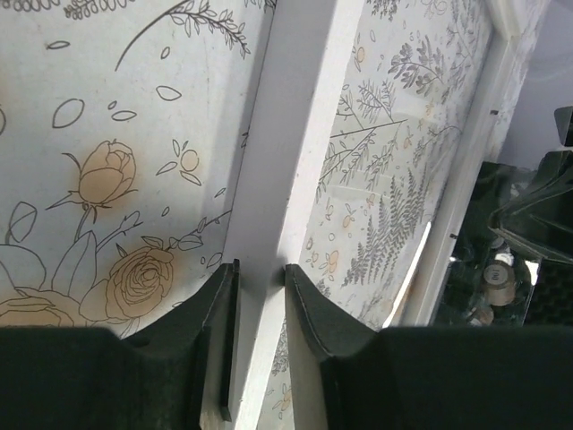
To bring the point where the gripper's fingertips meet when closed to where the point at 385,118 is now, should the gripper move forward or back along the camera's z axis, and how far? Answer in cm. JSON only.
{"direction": "forward", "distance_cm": 9.7}

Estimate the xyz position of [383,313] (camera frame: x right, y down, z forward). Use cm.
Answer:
(9.3, 9.5, 37.5)

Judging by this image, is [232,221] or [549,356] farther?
[232,221]

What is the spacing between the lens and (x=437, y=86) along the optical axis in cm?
30.6

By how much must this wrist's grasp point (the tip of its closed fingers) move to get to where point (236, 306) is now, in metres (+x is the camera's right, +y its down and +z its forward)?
(-0.007, 0.011, -0.020)

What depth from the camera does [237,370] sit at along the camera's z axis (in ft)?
0.506

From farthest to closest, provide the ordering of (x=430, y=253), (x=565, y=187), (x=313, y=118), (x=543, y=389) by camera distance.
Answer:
(x=430, y=253), (x=565, y=187), (x=313, y=118), (x=543, y=389)

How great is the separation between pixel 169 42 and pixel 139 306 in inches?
3.34

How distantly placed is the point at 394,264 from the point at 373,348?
0.331 metres

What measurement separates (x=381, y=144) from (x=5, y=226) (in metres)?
0.214

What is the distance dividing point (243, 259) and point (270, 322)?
28 millimetres

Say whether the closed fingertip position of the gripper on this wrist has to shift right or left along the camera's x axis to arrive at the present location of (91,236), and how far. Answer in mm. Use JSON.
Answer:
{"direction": "left", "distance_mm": 46}

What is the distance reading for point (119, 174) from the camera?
4.27 inches

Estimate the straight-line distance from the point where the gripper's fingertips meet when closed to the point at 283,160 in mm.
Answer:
42

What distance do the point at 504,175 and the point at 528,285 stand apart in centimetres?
15.4

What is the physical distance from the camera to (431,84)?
29.5cm

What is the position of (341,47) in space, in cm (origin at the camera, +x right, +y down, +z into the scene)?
(1.9, -5.9, 13.8)

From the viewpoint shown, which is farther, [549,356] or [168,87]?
[168,87]

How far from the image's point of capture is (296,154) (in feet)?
0.449

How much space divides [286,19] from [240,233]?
0.081 m

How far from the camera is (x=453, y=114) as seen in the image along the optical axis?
1.202 ft

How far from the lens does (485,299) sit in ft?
1.739

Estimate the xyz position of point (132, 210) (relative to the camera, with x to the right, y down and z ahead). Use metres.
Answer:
(-0.047, -0.001, 0.115)

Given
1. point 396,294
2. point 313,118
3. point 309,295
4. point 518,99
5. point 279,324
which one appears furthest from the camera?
point 518,99

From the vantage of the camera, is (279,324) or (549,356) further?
(279,324)

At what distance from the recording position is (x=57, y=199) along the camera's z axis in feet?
0.315

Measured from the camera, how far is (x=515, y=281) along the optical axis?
50.0 centimetres
